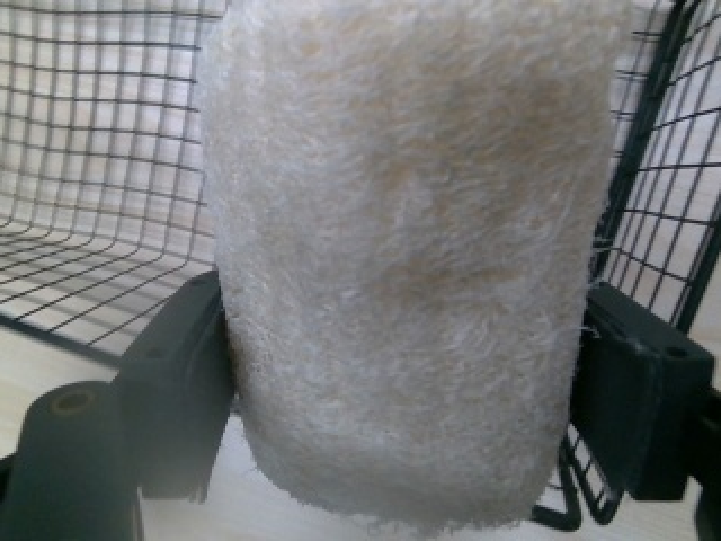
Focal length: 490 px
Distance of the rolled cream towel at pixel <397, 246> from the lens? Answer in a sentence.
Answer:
Measured from the camera, the rolled cream towel at pixel <397, 246> is 6.1 centimeters away.
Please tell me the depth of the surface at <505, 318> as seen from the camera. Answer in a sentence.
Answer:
Seen from the camera, the surface at <505, 318> lies at a depth of 6.6 centimeters.
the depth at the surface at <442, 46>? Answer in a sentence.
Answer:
The surface at <442, 46> is at a depth of 5.2 centimeters.
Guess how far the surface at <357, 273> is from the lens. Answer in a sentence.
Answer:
Measured from the camera, the surface at <357, 273> is 6.3 centimeters away.
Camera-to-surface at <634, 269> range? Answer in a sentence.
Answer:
The distance from the camera to the surface at <634, 269> is 17.7 centimeters.
